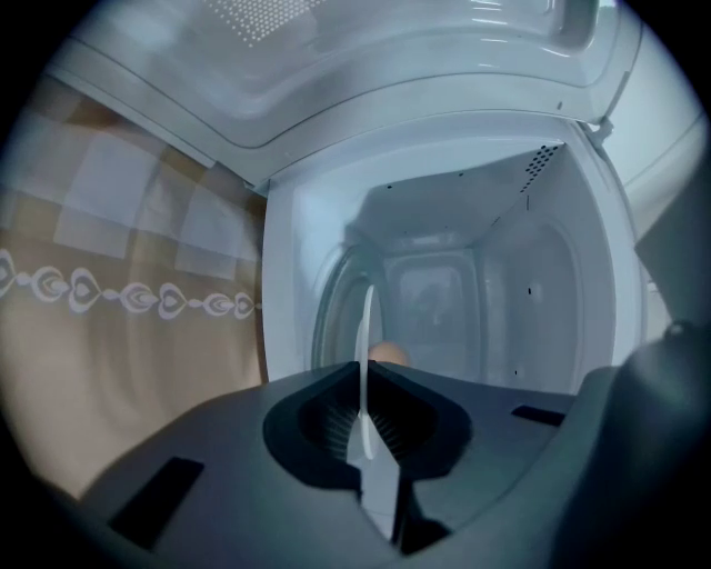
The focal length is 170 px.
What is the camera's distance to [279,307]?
0.333 ft

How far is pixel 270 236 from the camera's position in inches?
4.20

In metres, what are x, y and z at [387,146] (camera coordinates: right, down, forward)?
(0.017, -0.077, 0.078)

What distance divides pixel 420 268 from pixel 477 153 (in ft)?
0.849

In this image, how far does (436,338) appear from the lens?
29.6cm

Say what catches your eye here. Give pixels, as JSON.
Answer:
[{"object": "thin white plate", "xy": [364, 323]}, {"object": "white boxy microwave", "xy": [489, 267]}]

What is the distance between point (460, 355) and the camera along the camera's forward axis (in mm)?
274

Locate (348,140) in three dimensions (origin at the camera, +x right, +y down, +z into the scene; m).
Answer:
(-0.005, -0.076, 0.074)

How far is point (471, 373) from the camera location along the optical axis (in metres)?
0.259

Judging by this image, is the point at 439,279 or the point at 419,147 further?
the point at 439,279

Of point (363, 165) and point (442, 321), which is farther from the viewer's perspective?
point (442, 321)

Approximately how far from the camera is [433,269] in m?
0.311

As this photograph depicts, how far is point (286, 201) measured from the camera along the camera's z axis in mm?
105

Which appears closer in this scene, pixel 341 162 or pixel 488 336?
pixel 341 162

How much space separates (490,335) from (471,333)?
0.042m

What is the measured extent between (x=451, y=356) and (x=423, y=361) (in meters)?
0.055

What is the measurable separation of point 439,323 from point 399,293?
0.098 meters

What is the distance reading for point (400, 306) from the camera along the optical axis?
32.9cm
